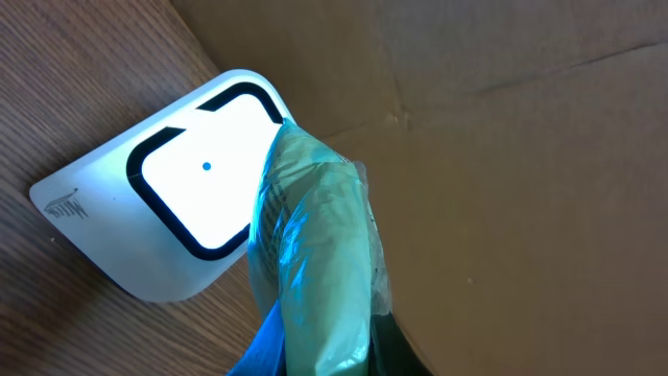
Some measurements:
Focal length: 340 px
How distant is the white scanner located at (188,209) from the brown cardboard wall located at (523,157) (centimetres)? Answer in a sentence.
Between the brown cardboard wall located at (523,157) and the white scanner located at (188,209), the distance is 21.4 cm.

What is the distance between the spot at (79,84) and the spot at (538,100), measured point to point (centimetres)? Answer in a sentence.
A straight line from the spot at (79,84) to the spot at (538,100) would be 27.4 cm long.

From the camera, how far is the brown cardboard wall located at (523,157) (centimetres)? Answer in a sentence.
From the viewpoint of this photo, the brown cardboard wall located at (523,157) is 23.0 cm away.

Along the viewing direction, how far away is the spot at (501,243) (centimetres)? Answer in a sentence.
Relative to the camera, the spot at (501,243) sits at a depth of 29.0 cm.

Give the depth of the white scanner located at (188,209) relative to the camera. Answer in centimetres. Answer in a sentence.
In this image, the depth of the white scanner located at (188,209) is roughly 17.2 cm.

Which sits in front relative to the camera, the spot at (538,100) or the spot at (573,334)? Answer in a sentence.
The spot at (538,100) and the spot at (573,334) differ in depth, and the closer of them is the spot at (538,100).

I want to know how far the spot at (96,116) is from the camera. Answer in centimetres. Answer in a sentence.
The depth of the spot at (96,116) is 20.4 cm.

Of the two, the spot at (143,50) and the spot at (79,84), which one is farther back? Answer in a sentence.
Checking the spot at (143,50) against the spot at (79,84), the farther from the camera turns out to be the spot at (143,50).

